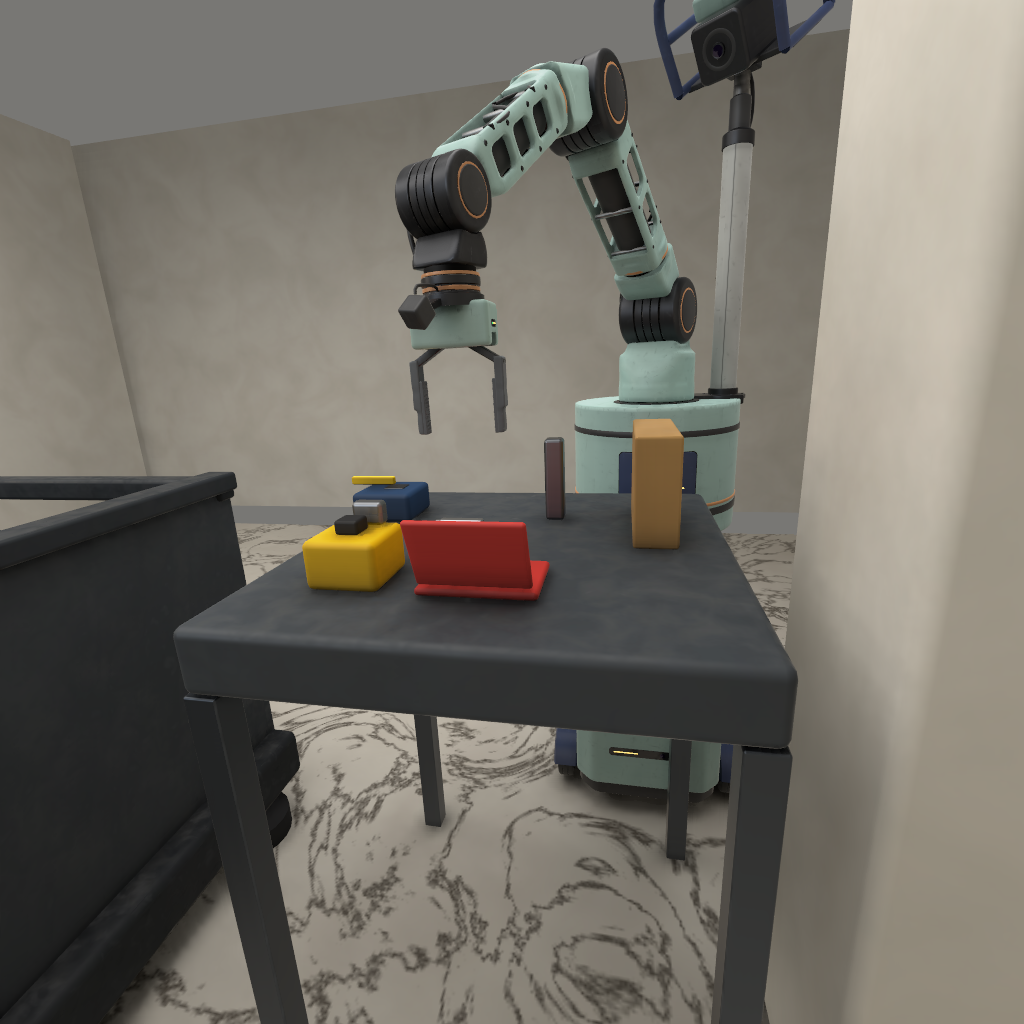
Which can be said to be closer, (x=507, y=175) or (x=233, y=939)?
(x=507, y=175)

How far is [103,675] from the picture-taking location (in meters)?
0.91

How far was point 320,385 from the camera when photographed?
4.06 metres

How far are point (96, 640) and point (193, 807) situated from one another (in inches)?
17.62

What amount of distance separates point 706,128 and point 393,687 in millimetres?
3773

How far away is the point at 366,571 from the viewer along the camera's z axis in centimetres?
60.8

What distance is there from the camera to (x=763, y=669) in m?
0.44

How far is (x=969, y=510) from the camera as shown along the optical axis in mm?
421

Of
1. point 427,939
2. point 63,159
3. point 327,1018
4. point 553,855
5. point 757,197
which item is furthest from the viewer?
point 63,159

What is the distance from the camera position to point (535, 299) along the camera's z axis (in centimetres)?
359.0

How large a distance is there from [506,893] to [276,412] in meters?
3.89

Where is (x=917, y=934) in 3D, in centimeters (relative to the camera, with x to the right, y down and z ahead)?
(40.0, 41.7, 53.3)

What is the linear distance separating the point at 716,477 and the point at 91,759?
1206mm

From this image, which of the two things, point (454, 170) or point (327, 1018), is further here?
point (327, 1018)

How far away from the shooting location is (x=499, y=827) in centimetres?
128.7

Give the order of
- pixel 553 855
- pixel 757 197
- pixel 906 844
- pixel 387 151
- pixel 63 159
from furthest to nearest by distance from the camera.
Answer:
pixel 63 159 → pixel 387 151 → pixel 757 197 → pixel 553 855 → pixel 906 844

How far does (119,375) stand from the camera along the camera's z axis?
13.922 ft

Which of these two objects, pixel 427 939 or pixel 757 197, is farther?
pixel 757 197

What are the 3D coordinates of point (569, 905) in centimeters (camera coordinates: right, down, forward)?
(11.7, 79.9, 109.7)

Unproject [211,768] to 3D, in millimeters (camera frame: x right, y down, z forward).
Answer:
(-330, 282, 594)

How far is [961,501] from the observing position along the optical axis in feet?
1.38

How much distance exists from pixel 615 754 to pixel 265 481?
3.92 meters

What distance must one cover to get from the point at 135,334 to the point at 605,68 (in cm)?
475.6
